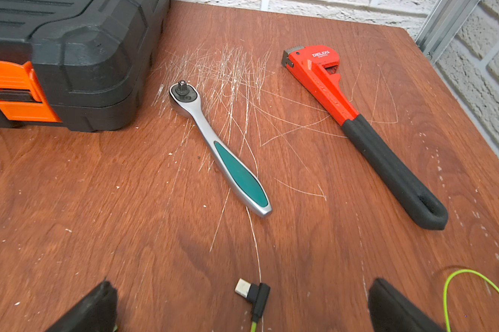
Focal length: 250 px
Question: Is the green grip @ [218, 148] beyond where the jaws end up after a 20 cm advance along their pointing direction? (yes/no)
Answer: No.

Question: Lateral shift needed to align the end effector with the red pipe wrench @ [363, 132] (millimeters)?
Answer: Something like 111 mm to the right.

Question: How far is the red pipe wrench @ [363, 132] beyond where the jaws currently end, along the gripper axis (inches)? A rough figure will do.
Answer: Around 6 in to go.

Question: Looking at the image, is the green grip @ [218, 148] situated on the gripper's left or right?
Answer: Confirmed: left.

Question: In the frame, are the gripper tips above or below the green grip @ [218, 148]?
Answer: In the frame, the gripper tips are below the green grip @ [218, 148].

